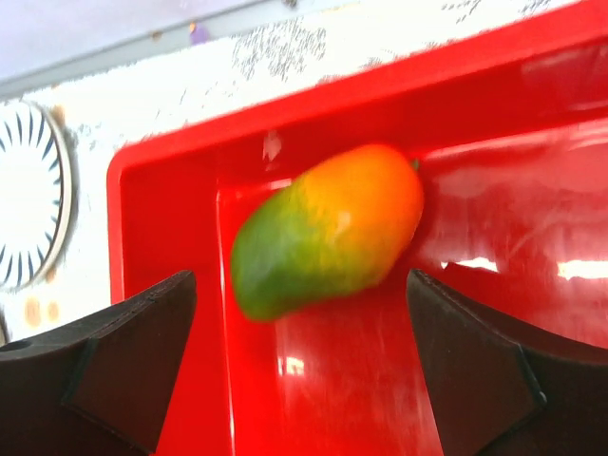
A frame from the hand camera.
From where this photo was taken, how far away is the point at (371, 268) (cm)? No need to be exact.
17 cm.

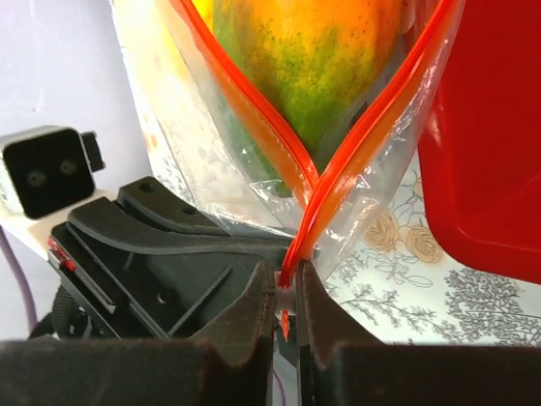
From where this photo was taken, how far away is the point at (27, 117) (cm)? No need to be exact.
58 cm.

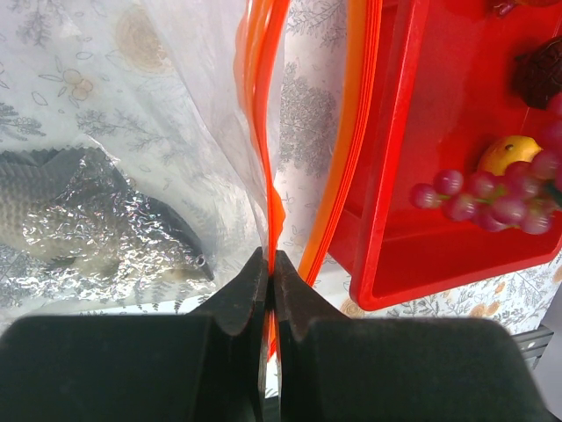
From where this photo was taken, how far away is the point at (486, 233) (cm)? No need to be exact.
41 cm.

